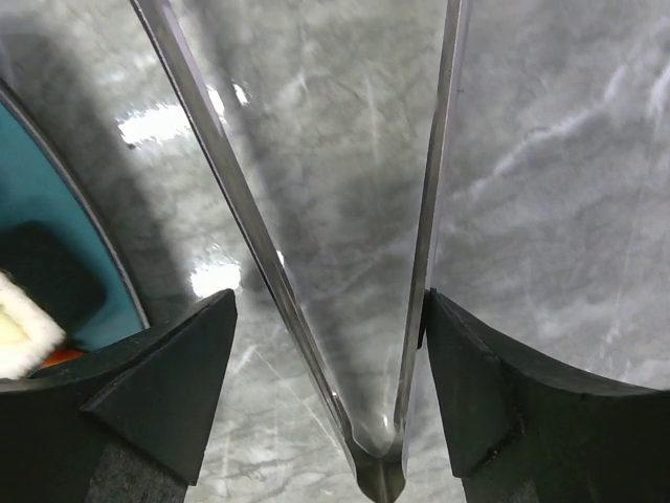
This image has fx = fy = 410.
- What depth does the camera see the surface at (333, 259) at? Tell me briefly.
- Its depth is about 16 centimeters.
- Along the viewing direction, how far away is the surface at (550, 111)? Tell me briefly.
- About 14 centimeters.
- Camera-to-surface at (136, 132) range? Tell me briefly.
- Around 14 centimeters.
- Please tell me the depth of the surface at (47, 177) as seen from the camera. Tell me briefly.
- The depth is 13 centimeters.
